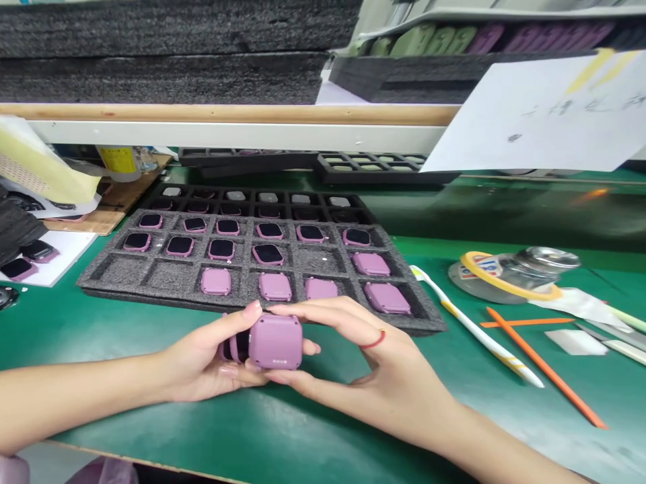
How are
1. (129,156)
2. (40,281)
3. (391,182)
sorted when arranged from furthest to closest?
1. (391,182)
2. (129,156)
3. (40,281)

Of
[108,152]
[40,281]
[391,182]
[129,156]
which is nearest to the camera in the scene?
[40,281]

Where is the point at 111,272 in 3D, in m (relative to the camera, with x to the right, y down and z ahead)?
(-0.270, 0.059, 0.209)

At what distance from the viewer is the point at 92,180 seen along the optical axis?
0.19m

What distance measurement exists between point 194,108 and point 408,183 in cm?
61.2

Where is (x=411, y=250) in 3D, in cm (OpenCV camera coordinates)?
(13.5, 2.1, 49.8)

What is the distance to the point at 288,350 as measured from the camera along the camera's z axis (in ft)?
0.54

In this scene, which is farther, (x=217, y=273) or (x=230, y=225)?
(x=230, y=225)

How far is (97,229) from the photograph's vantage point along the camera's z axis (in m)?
0.26

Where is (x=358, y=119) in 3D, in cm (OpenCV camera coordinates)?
(2.7, -14.9, 24.2)

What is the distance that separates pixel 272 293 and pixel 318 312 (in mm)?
112

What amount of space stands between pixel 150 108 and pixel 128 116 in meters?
0.03

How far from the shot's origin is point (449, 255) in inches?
20.58

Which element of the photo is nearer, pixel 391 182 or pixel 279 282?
pixel 279 282

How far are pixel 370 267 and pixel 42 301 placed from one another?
466 millimetres

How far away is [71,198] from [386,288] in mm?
481

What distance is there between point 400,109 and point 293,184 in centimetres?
48.5

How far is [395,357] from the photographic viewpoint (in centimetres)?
16.8

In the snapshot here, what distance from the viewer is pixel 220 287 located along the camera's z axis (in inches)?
9.74

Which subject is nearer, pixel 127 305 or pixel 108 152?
pixel 127 305

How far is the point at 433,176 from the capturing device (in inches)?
29.05

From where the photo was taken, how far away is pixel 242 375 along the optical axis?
0.506ft

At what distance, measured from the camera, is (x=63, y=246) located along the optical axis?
0.21 metres
